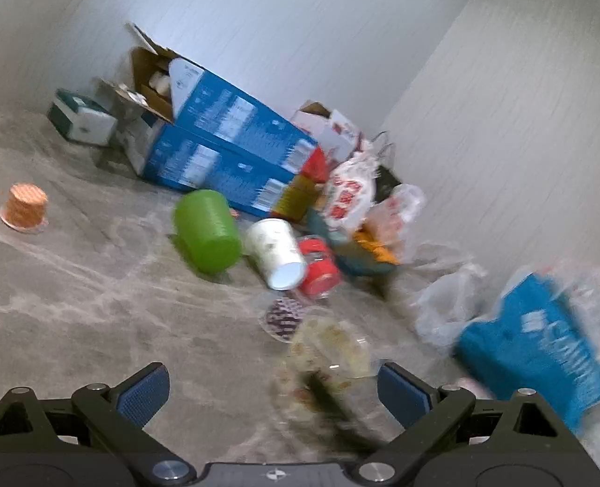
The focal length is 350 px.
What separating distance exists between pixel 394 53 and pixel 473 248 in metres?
0.709

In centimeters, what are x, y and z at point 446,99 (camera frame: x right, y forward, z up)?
(53.7, 111.8, 53.4)

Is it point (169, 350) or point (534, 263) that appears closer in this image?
point (169, 350)

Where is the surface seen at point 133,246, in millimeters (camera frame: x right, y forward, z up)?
(-174, 338, 1)

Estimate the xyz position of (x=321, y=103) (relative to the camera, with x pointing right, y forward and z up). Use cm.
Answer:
(7.2, 102.0, 43.5)

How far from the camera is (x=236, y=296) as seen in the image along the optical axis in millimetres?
382

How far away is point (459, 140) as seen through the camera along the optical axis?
1.076 metres

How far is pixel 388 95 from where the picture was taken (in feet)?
3.870

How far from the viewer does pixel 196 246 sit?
364 mm

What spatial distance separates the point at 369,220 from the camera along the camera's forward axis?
2.617 ft

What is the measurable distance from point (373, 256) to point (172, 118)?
45.6 cm

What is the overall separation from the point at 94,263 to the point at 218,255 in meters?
0.139

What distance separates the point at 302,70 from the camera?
2.952 feet

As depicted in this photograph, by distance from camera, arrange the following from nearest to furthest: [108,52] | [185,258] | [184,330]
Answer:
[184,330] < [185,258] < [108,52]

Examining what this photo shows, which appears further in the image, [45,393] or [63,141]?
[63,141]

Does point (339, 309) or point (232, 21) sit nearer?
point (339, 309)

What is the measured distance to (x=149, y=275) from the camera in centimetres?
31.2

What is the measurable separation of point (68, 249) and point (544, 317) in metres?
0.843

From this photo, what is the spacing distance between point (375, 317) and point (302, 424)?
0.388m

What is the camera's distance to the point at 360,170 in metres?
0.737

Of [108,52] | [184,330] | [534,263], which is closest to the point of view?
[184,330]

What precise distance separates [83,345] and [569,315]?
0.863 metres

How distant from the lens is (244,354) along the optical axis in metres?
0.294
